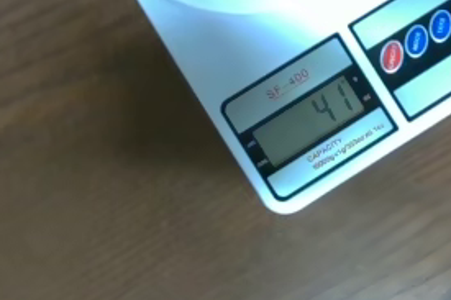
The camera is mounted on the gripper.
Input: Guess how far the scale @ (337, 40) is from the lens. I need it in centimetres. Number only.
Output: 25.6
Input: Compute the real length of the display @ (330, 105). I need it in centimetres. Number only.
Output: 5.2
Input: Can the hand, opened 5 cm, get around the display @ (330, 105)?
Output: yes
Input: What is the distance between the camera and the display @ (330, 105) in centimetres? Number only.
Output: 25.6
